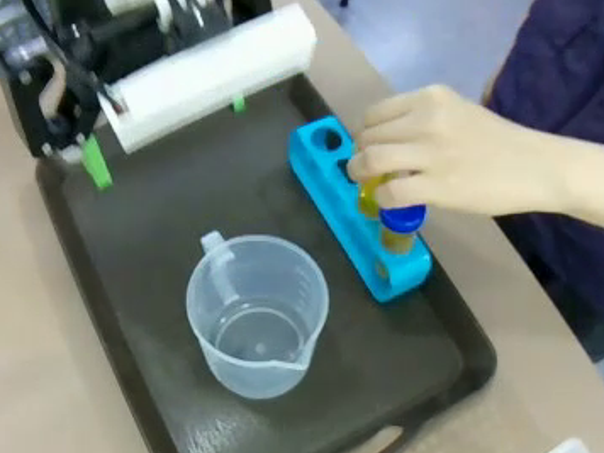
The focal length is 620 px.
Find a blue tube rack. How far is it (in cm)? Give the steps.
Location: (319, 150)
Opposite edges: (303, 126), (411, 289)
Size in the image = √((411 − 303)² + (289 − 126)²) = 196 px
True size ≈ 17.4 cm
Depth = focal length × true size ÷ size in the image = 620 × 17.4 ÷ 196 = 55.0 cm
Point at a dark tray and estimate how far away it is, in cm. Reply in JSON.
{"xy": [397, 362], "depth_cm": 51.4}
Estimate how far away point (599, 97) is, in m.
0.487
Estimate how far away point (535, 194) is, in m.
0.358
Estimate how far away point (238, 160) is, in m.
0.588
